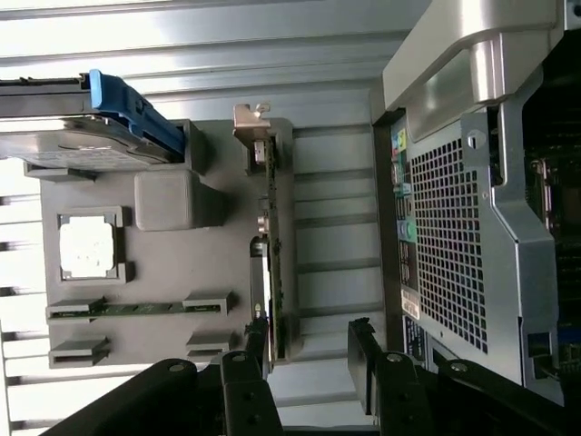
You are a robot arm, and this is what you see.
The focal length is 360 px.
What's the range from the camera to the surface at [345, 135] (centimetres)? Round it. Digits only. 31
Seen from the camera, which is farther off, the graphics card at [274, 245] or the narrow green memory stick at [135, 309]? narrow green memory stick
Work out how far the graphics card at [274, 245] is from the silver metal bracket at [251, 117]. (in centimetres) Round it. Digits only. 9
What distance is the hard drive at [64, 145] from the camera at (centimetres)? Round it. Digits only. 20
